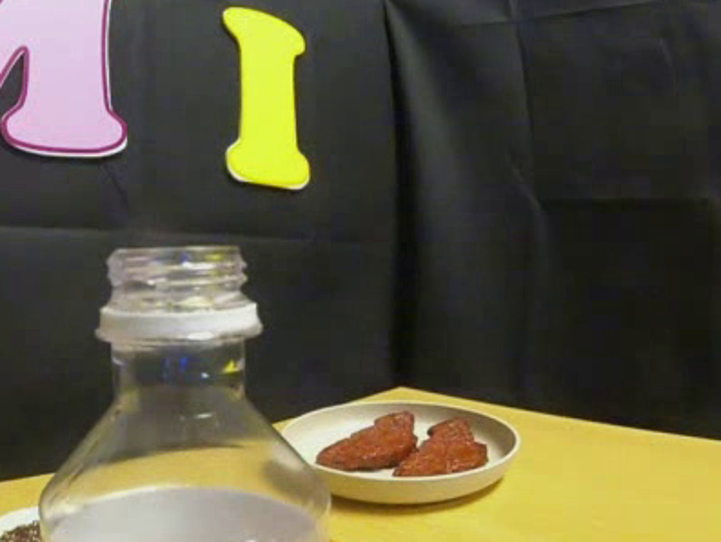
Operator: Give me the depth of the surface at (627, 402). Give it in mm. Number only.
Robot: 952
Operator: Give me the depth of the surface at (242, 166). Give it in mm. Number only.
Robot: 763
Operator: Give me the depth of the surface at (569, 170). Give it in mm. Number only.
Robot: 1013
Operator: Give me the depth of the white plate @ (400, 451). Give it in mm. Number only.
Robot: 471
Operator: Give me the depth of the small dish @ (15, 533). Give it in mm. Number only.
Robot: 290
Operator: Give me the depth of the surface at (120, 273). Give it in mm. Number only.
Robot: 105
